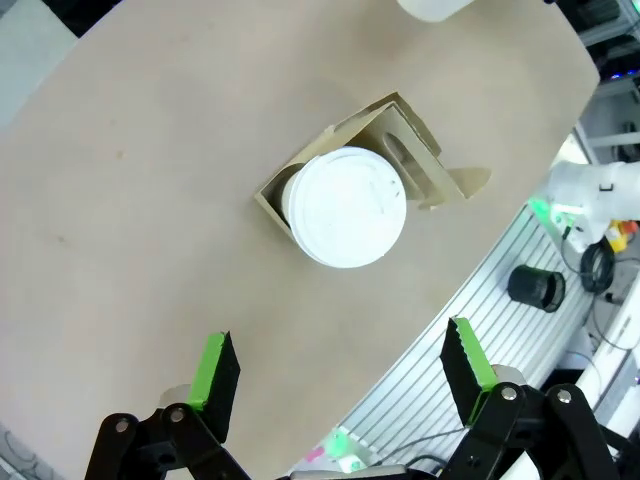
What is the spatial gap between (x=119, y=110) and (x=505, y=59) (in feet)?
1.877

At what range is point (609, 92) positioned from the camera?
1.343 m

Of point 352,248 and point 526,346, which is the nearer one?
point 352,248

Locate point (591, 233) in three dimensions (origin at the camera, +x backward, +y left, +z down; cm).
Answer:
(-67.0, -62.5, -2.7)

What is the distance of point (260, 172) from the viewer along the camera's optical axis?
414mm

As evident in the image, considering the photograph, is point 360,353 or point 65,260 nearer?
point 65,260

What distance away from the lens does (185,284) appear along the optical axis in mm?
405

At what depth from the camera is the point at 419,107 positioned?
17.87 inches

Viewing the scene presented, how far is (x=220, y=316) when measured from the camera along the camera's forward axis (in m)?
0.419

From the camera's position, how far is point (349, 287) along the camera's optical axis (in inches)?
17.85

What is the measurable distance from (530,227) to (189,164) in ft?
2.269

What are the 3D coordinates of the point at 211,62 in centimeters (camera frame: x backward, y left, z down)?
(-38.7, 13.1, -22.1)

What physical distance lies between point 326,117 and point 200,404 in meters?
0.390

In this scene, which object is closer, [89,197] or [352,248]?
[352,248]

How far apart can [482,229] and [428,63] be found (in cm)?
25.2

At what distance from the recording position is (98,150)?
14.39 inches

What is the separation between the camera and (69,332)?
37.3 centimetres
